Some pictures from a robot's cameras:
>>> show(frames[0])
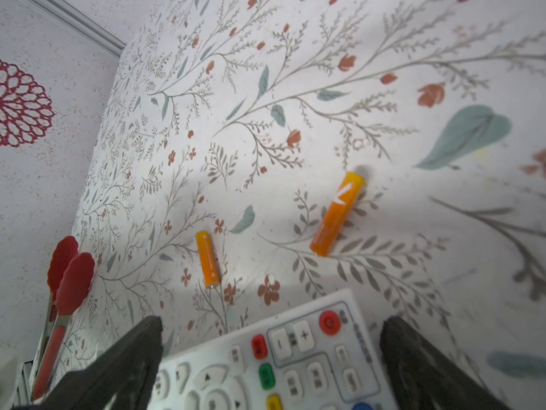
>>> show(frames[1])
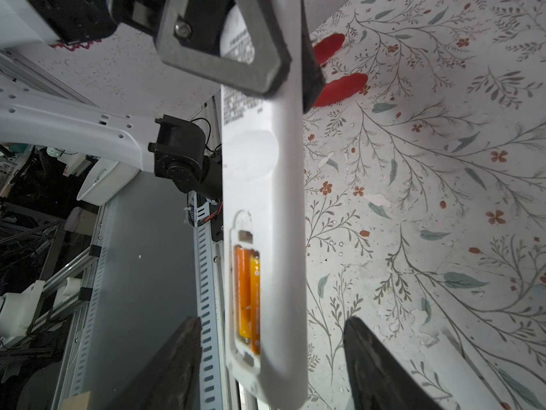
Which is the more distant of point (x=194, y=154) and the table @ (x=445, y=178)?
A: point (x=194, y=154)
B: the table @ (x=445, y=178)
A
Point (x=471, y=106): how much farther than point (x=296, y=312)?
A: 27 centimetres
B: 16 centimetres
B
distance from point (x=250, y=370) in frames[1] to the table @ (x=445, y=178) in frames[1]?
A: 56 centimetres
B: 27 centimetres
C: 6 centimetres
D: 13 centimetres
B
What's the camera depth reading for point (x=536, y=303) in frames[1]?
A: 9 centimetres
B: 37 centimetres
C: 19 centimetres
C
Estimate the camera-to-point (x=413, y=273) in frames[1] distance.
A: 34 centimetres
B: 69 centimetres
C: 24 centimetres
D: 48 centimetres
C
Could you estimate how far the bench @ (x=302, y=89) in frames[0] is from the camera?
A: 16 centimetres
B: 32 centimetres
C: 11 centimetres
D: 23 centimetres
A
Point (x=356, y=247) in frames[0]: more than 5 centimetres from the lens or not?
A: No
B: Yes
B
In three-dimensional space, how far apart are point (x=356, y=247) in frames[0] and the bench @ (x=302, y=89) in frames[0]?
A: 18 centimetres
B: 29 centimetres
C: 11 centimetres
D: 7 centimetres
C
